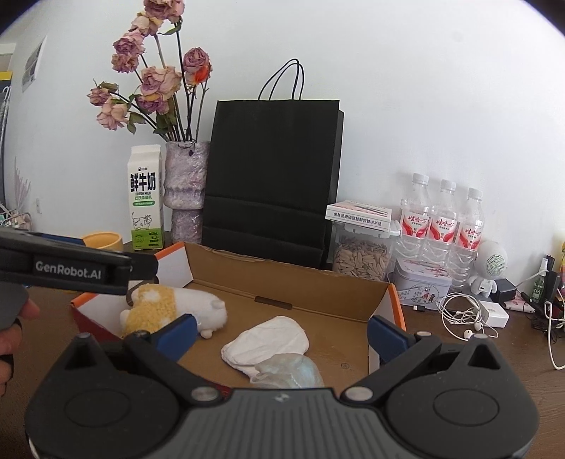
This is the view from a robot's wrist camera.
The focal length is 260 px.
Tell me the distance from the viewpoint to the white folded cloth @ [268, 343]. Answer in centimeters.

It's 28.9cm away.

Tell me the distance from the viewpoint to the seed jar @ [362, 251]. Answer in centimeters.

It's 43.9cm away.

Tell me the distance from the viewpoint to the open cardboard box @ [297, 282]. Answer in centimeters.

It's 36.9cm away.

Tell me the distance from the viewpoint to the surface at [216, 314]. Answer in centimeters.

It's 29.8cm away.

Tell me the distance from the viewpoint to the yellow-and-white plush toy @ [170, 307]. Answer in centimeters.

It's 27.5cm away.

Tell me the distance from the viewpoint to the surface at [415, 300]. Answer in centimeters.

It's 41.0cm away.

